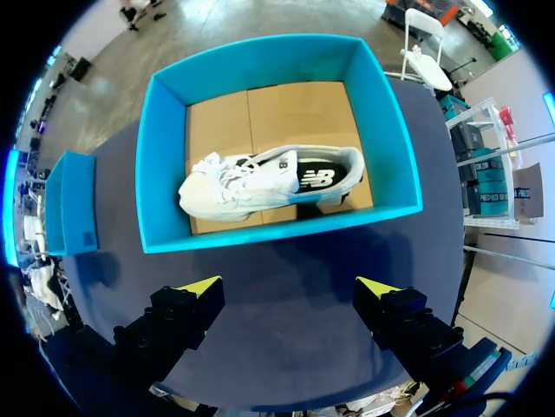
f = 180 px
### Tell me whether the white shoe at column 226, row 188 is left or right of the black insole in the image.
Left.

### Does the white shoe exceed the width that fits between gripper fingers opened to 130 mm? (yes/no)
No.

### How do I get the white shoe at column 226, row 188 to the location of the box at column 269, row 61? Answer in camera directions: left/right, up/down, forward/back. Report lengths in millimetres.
Right 50 mm, up 237 mm, forward 2 mm.

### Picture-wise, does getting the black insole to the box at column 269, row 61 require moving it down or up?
Up.

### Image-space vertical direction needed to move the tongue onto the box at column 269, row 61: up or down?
Up.

